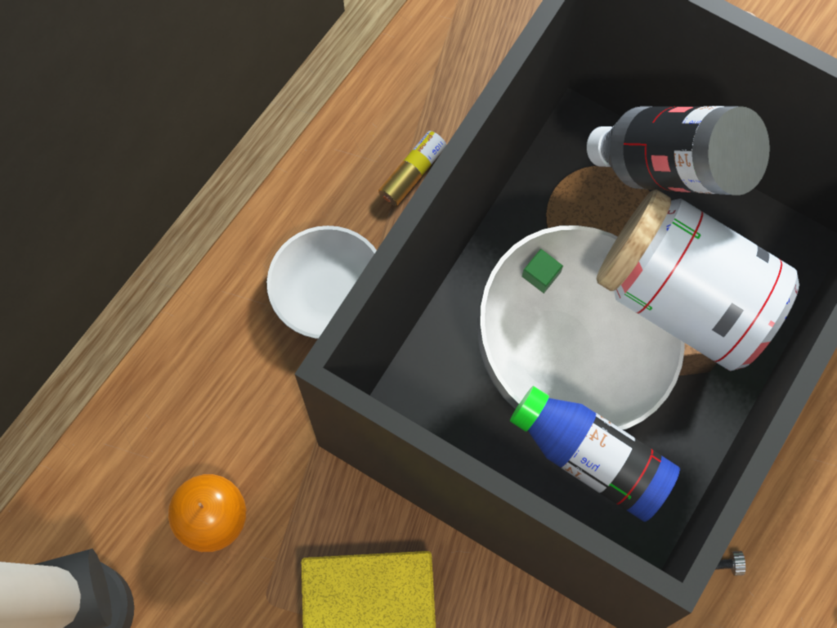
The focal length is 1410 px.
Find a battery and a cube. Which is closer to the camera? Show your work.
Battery: at (412, 168), depth ≈ 120.4 cm
Cube: at (542, 271), depth ≈ 105.5 cm
Depths: 105.5 < 120.4
Closer: cube
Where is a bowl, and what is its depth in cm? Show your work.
Location: (315, 275)
Opposite edges: (281, 319), (342, 228)
Size in the image = √((342 − 281)² + (319 − 228)²) = 110 px
True size ≈ 9.3 cm
Depth = focal length × true size ÷ size in the image = 1410 × 9.3 ÷ 110 = 119.2 cm
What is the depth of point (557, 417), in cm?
97.0
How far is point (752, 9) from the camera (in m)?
1.273
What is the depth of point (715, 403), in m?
1.157
